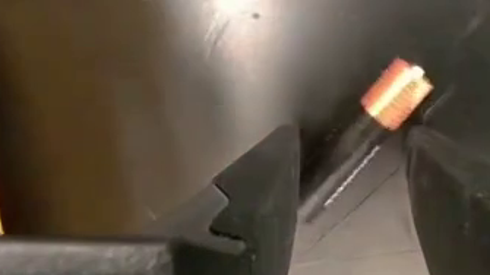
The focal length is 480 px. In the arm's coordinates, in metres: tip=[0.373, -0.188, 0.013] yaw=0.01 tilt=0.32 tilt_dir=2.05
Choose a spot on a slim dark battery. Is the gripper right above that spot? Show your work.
Slim dark battery: at (353, 160)
Where the gripper would land: (355, 146)
Gap right in the picture ~ -0.001 m
Gap up in the picture ~ -0.003 m
Picture right, in the arm's axes = (cos(yaw), sin(yaw)) = (cos(0.01), sin(0.01)) = (1.000, 0.010)
Picture up, in the arm's axes = (-sin(yaw), cos(yaw)) = (-0.010, 1.000)
Move = gap right * picture right + gap up * picture up = -0.001 * (1.000, 0.010) + (-0.003) * (-0.010, 1.000) = (-0.001, -0.003) m
New position = tip + move = (0.373, -0.188) + (-0.001, -0.003) = (0.372, -0.191) m
Length of the move = sqrt((-0.001)**2 + (-0.003)**2) = 0.003 m
Lined up (within 0.02 m)? 0.003 < 0.02, so yes
